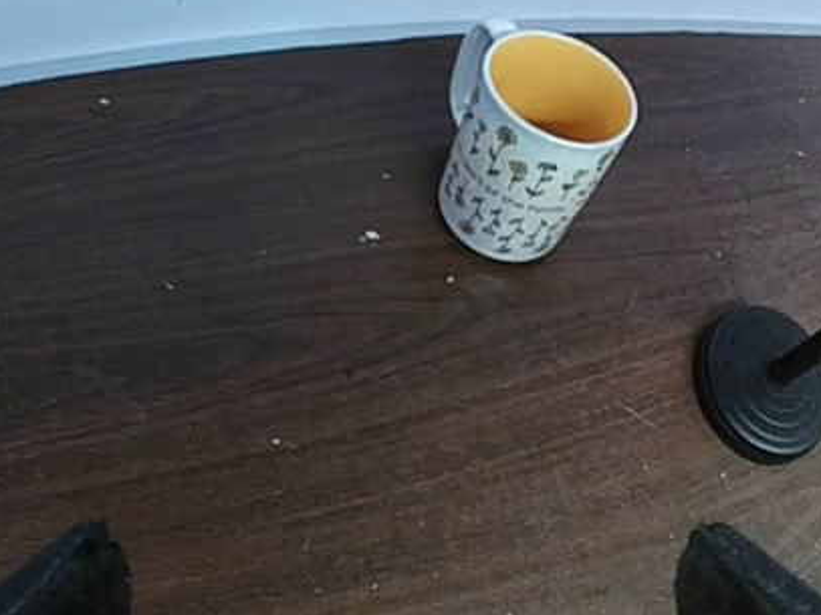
### Compared to the mug, is the black stand at (763, 380) more to the left or to the right in this photo?
right

### Which way does the black stand at (763, 380) have to go in the picture to reach the mug? Up or down?
up

